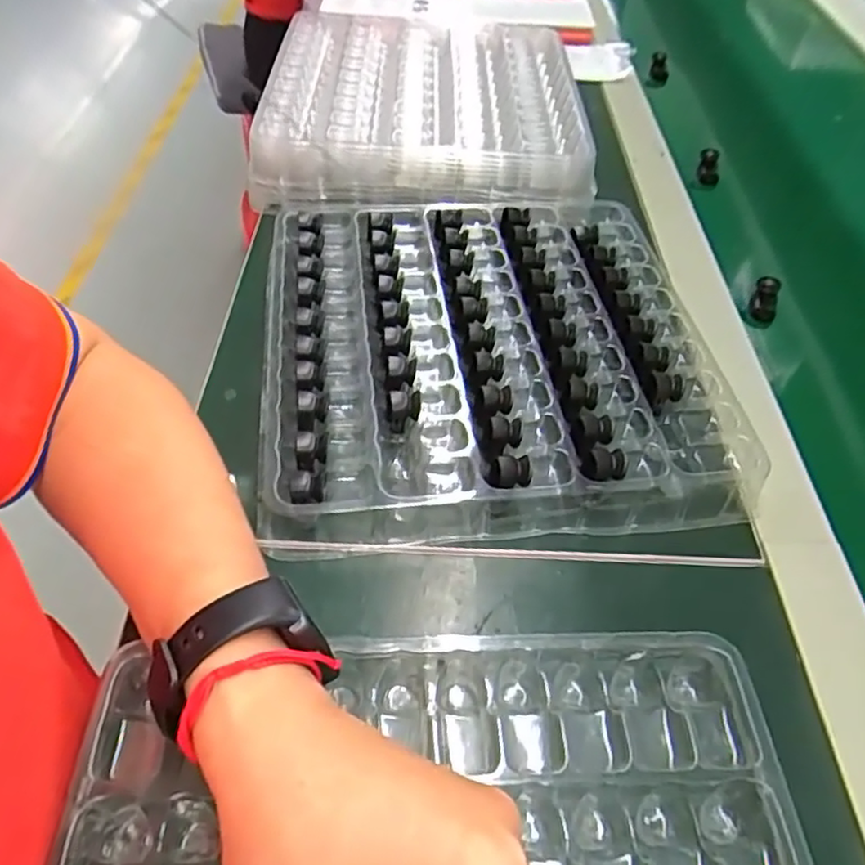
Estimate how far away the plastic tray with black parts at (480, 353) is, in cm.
38.7
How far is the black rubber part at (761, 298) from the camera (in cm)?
45.2
